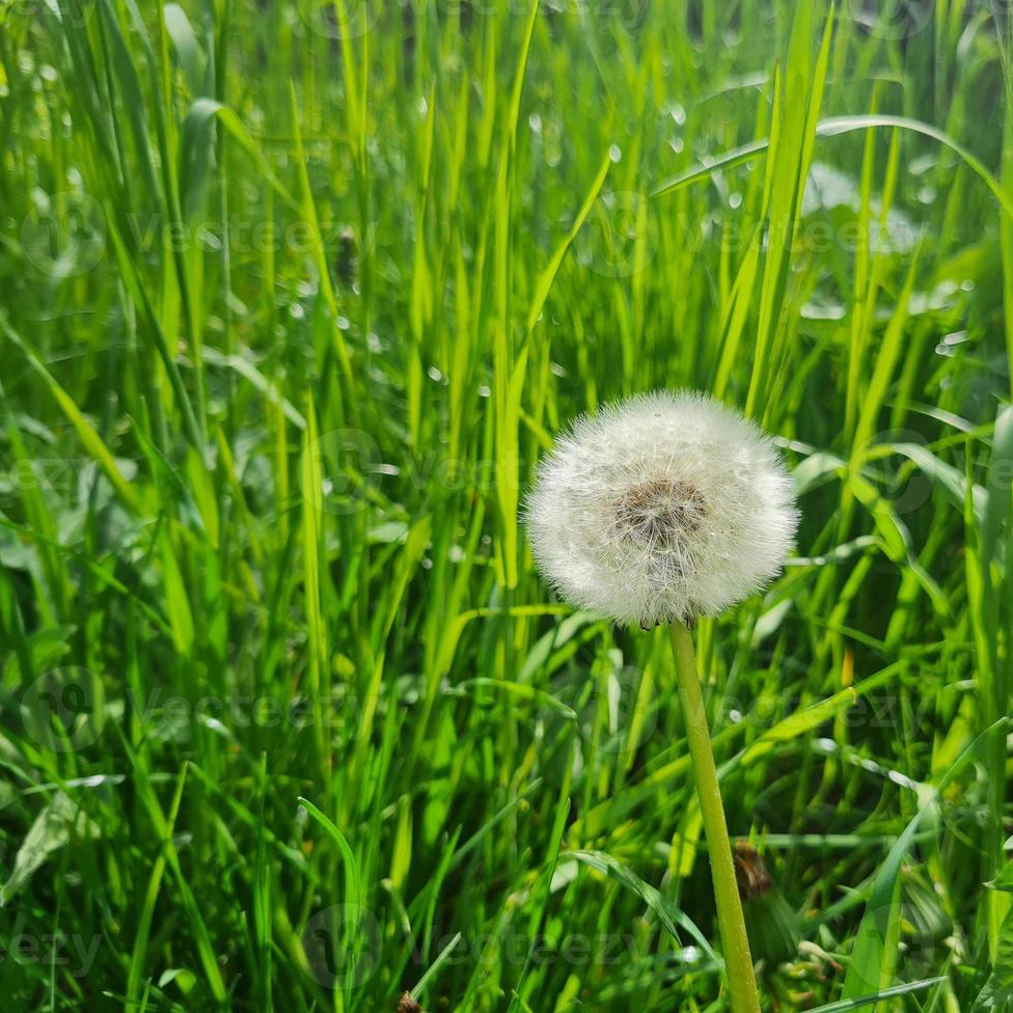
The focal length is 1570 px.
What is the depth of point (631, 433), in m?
0.27
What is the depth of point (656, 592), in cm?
24.6
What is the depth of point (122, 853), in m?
0.31
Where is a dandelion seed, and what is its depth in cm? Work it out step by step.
Position in the image: (661, 509)
Edge pixels: (528, 527), (791, 492)
Size in the image = √((791 − 528)² + (527 − 492)²) = 265 px
Physical size ≈ 4.4 cm
Distance from the camera = focal length × physical size ÷ size in the image = 1570 × 4.4 ÷ 265 = 26.1 cm
